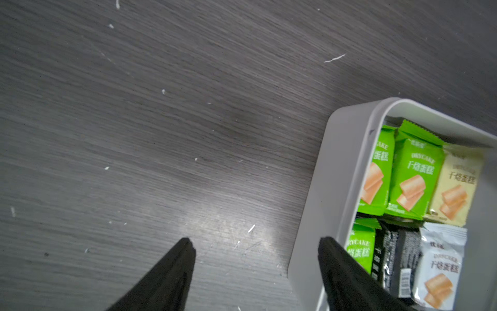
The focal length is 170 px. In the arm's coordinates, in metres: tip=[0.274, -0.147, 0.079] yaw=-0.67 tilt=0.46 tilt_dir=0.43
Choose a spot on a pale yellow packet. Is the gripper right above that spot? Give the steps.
Pale yellow packet: pixel (447, 211)
Going straight down, the gripper lands at: (234, 205)
Error right in the picture: about 0.198 m
Error up in the picture: about -0.007 m
Picture right, in the arm's axes = (cos(yaw), sin(yaw)) = (cos(-0.67), sin(-0.67)) = (0.784, -0.621)
Picture up, in the arm's axes = (-sin(yaw), cos(yaw)) = (0.621, 0.784)
Move = error right * picture right + error up * picture up = 0.198 * (0.784, -0.621) + (-0.007) * (0.621, 0.784) = (0.151, -0.128) m
Target = tip + move = (0.274, -0.147) + (0.151, -0.128) = (0.425, -0.275) m
Distance to move = sqrt(0.151^2 + (-0.128)^2) = 0.198 m
Lined up (within 0.02 m)? 0.198 >= 0.02, so no
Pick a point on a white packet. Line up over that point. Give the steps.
White packet: pixel (442, 238)
Going straight down, the gripper lands at: (234, 205)
Error right in the picture: about 0.202 m
Error up in the picture: about -0.035 m
Picture right, in the arm's axes = (cos(yaw), sin(yaw)) = (cos(-0.67), sin(-0.67)) = (0.784, -0.621)
Picture up, in the arm's axes = (-sin(yaw), cos(yaw)) = (0.621, 0.784)
Move = error right * picture right + error up * picture up = 0.202 * (0.784, -0.621) + (-0.035) * (0.621, 0.784) = (0.137, -0.153) m
Target = tip + move = (0.274, -0.147) + (0.137, -0.153) = (0.411, -0.300) m
Distance to move = sqrt(0.137^2 + (-0.153)^2) = 0.205 m
Lined up before the move (within 0.02 m)? 0.205 >= 0.02, so no
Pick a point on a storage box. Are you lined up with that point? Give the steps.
Storage box: pixel (354, 124)
Going straight down, the gripper lands at: (234, 205)
Error right in the picture: about 0.087 m
Error up in the picture: about 0.067 m
Picture right, in the arm's axes = (cos(yaw), sin(yaw)) = (cos(-0.67), sin(-0.67)) = (0.784, -0.621)
Picture up, in the arm's axes = (-sin(yaw), cos(yaw)) = (0.621, 0.784)
Move = error right * picture right + error up * picture up = 0.087 * (0.784, -0.621) + 0.067 * (0.621, 0.784) = (0.110, -0.001) m
Target = tip + move = (0.274, -0.147) + (0.110, -0.001) = (0.384, -0.148) m
Distance to move = sqrt(0.110^2 + (-0.001)^2) = 0.110 m
Lined up (within 0.02 m)? 0.110 >= 0.02, so no
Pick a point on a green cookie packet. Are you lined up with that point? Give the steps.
Green cookie packet: pixel (359, 247)
Going straight down, the gripper lands at: (234, 205)
Error right in the picture: about 0.101 m
Error up in the picture: about -0.029 m
Picture right, in the arm's axes = (cos(yaw), sin(yaw)) = (cos(-0.67), sin(-0.67)) = (0.784, -0.621)
Picture up, in the arm's axes = (-sin(yaw), cos(yaw)) = (0.621, 0.784)
Move = error right * picture right + error up * picture up = 0.101 * (0.784, -0.621) + (-0.029) * (0.621, 0.784) = (0.061, -0.085) m
Target = tip + move = (0.274, -0.147) + (0.061, -0.085) = (0.335, -0.232) m
Distance to move = sqrt(0.061^2 + (-0.085)^2) = 0.105 m
Lined up (within 0.02 m)? 0.105 >= 0.02, so no
